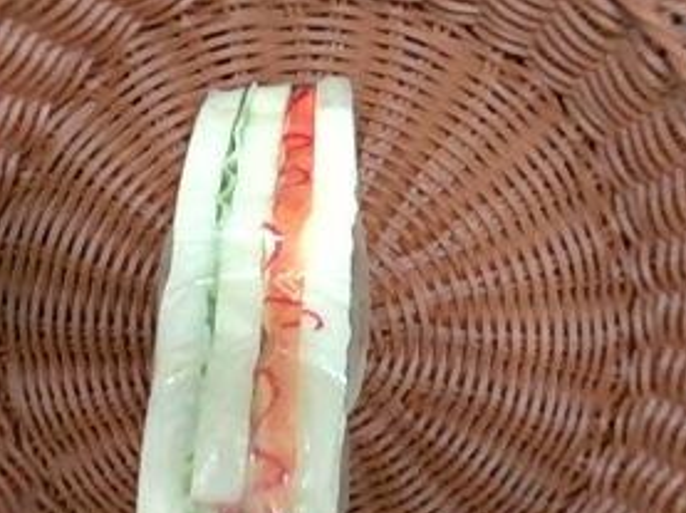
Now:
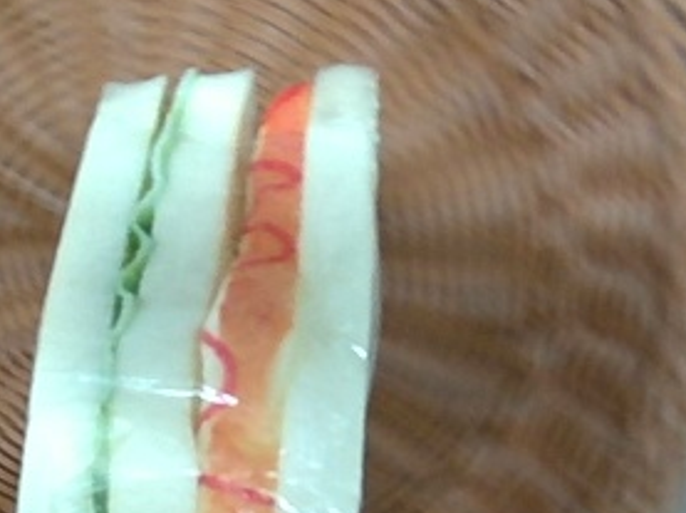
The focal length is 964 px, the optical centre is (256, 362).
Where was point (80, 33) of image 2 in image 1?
hidden
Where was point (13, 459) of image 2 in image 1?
[129, 486]
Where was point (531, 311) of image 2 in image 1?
[598, 427]
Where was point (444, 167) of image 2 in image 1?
[548, 299]
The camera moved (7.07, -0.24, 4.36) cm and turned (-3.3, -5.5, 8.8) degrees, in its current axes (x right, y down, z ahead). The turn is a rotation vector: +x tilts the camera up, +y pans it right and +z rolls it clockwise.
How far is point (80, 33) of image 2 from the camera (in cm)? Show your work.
Match in image 1: hidden, so can't triangulate
Depth by eye ≈ 27.1 cm
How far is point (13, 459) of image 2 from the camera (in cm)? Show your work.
Match in image 1: (129, 486)
Lens distortion: small
With the camera's turn undone = (129, 486) rotated by (3.3, 5.5, -8.8) degrees = (238, 440)
Parallax in x = 238 − 13 = 225 px
Pixels from centre = 238 − 256 = -18 px
Depth = (focal length × move right − pixels from centre × move ahead) / parallax = (964 × 7.07 − (-18) × 4.36) / 225 = (6815.48 − (-78.48)) / 225 = 6893.96 / 225 = 30.6 cm
